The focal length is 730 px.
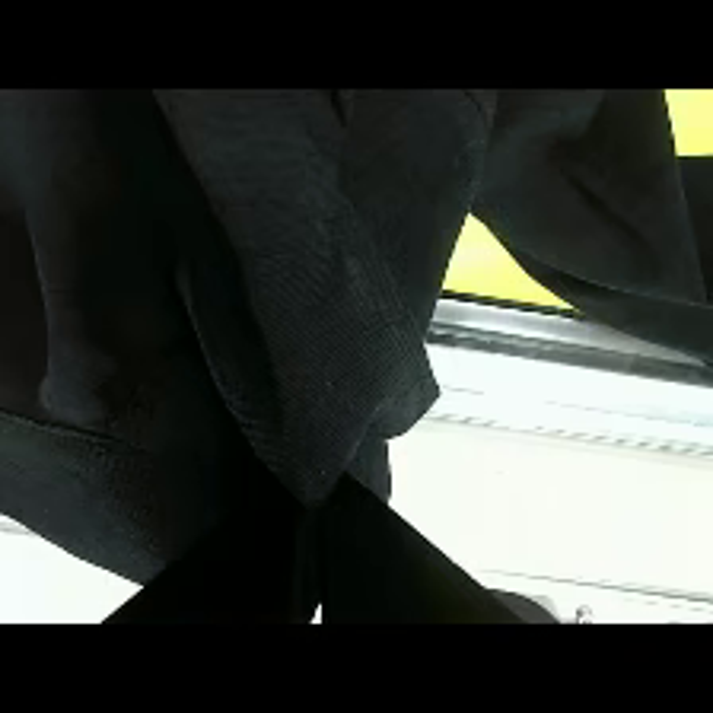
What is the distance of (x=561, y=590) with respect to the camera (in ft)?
1.379

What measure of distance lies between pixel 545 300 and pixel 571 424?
6.9 centimetres

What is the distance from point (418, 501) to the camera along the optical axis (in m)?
0.395

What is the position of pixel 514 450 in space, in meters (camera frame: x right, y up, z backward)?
(0.105, -0.028, -0.376)

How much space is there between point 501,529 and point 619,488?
0.212 ft

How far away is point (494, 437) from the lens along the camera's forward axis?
14.68 inches

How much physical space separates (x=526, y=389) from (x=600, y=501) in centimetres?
8.2

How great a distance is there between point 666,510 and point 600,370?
0.098 metres

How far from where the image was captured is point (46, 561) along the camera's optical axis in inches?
16.87

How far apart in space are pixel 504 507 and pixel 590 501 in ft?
0.146

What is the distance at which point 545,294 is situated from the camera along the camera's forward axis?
0.334 m

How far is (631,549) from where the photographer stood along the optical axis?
0.402m

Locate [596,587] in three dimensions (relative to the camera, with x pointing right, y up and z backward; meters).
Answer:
(0.163, -0.109, -0.416)

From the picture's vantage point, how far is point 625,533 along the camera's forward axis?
0.398 meters

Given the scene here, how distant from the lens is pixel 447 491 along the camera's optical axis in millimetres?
391

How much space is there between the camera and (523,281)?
330mm

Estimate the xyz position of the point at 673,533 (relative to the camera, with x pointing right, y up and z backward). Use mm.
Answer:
(196, -74, -395)

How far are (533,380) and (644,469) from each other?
0.082m
